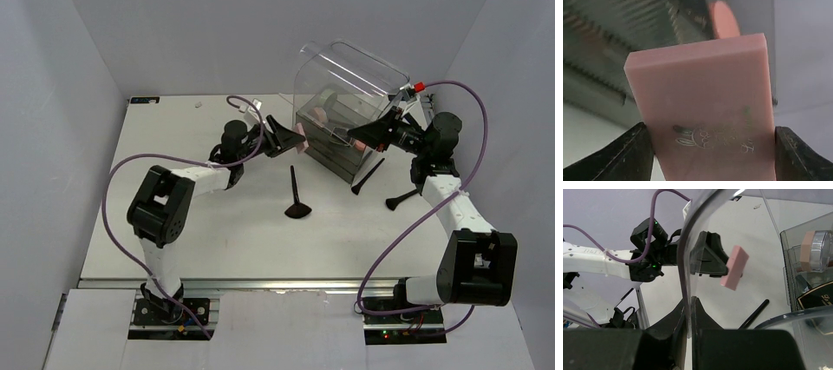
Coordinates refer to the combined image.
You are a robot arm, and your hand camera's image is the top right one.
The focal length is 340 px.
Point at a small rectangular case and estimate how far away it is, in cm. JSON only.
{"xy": [707, 121], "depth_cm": 13.4}
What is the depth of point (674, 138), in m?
0.14
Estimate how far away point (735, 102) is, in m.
0.13
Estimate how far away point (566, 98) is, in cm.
28.5
